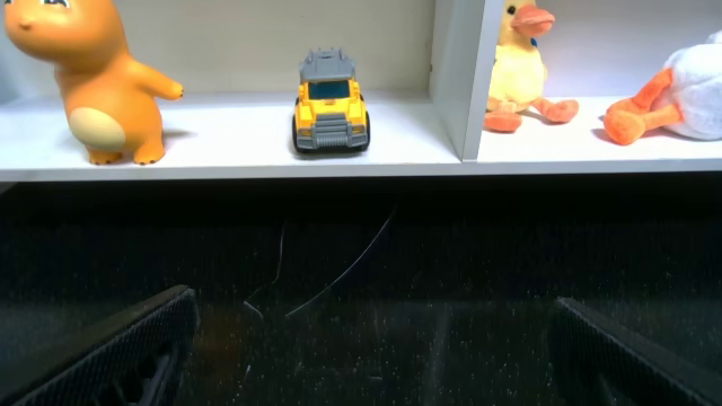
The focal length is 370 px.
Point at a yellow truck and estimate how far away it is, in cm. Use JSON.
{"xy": [332, 124], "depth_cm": 28.2}
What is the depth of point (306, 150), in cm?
29.4
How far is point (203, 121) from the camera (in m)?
0.381
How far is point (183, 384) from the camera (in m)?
0.242
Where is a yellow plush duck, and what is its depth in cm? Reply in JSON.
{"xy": [527, 21], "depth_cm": 31.8}
